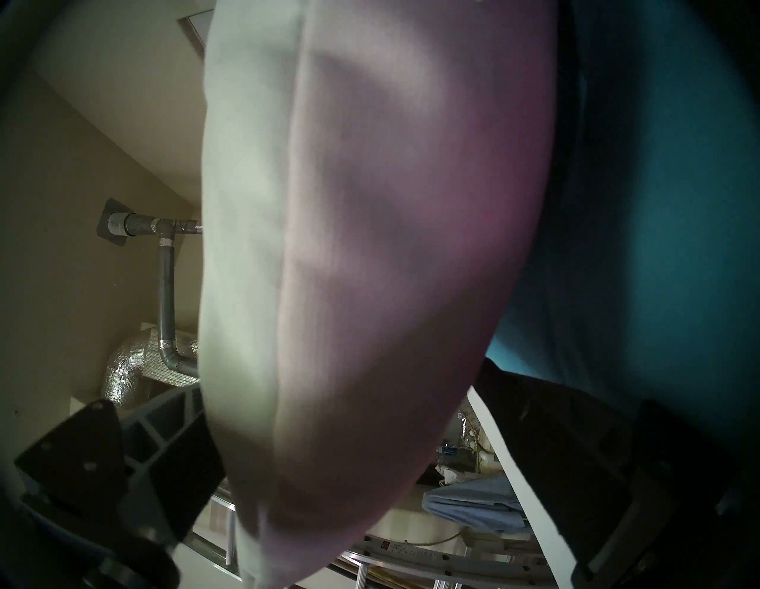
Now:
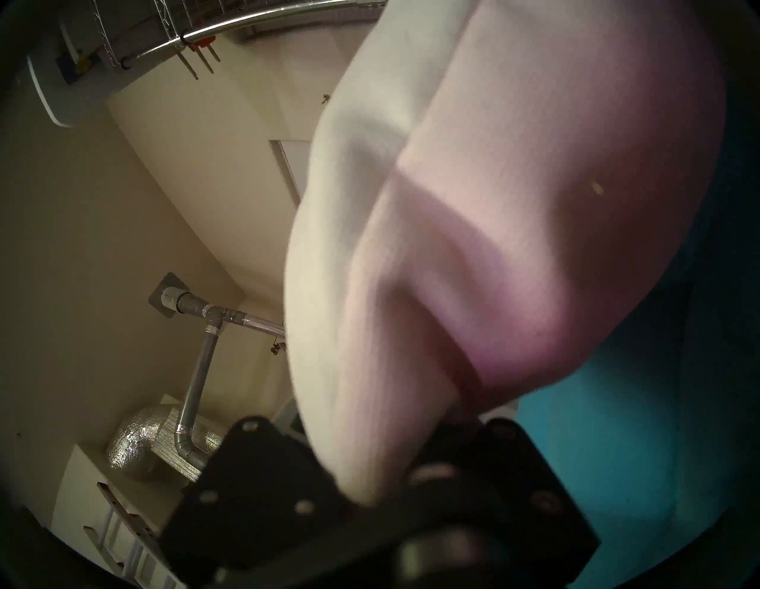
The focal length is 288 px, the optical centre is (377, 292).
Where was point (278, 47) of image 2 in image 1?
out of view
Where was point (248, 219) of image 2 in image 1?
[172, 115]
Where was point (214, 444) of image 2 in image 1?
[200, 350]
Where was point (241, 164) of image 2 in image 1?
[153, 56]
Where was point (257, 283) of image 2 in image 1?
[200, 188]
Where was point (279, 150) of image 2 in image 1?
[190, 27]
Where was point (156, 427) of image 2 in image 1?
[141, 352]
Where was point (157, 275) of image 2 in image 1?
[98, 205]
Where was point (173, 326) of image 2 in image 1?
[128, 252]
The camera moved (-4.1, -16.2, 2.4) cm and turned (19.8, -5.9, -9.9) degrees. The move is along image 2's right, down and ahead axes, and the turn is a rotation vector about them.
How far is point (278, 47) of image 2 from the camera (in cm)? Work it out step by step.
In image 1: out of view, so can't triangulate
Depth by eye ≈ 84.7 cm
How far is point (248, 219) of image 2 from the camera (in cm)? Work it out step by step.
In image 1: (172, 115)
Lens distortion: too large to triangulate
Depth by eye ≈ 176.6 cm
